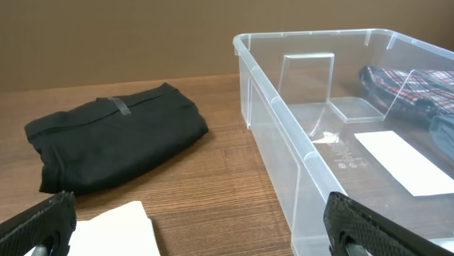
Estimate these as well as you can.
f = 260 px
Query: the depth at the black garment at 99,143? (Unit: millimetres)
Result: 345mm.
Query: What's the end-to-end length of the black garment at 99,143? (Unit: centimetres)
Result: Estimated 22.1cm.
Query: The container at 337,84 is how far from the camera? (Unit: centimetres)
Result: Estimated at 49.0cm.
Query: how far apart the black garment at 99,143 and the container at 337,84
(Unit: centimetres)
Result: Somewhere around 43.0cm.
